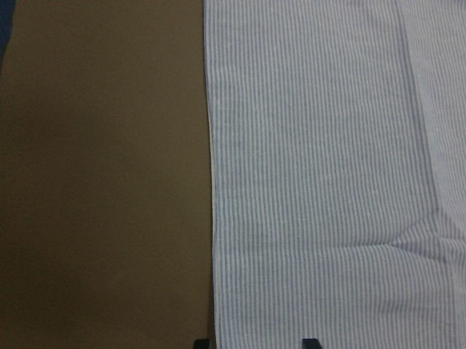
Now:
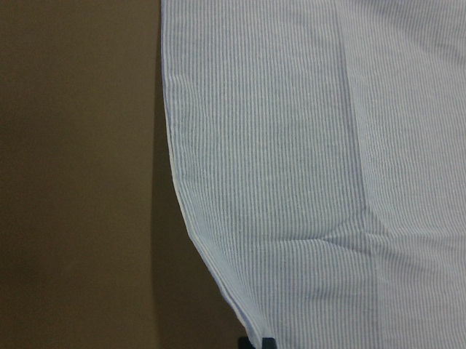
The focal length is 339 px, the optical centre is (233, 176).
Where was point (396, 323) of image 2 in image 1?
out of view
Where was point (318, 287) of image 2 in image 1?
[389, 299]
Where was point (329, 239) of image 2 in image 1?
[398, 245]
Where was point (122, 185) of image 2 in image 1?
[169, 188]
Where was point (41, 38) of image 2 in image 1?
[76, 29]
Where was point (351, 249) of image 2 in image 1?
[423, 256]
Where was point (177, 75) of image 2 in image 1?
[222, 68]
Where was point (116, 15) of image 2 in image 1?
[155, 1]
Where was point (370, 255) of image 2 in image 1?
[446, 263]
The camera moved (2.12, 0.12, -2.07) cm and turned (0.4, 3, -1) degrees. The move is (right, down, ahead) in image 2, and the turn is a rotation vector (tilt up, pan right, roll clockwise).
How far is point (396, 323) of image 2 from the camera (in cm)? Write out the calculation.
In image 1: out of view, so can't triangulate
Depth ≈ 21.3 cm
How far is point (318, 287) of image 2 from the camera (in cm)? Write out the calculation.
In image 1: (389, 299)
Lens distortion: small
Corrected for the turn = (389, 299) rotated by (-0.4, -3, 1) degrees = (366, 301)
Parallax in x = 366 − 318 = 48 px
Pixels from centre = 366 − 233 = 133 px
Depth = (focal length × move right − pixels from centre × move ahead) / parallax = (339 × 2.12 − 133 × (-2.07)) / 48 = (718.68 − (-275.31)) / 48 = 993.99 / 48 = 20.7 cm
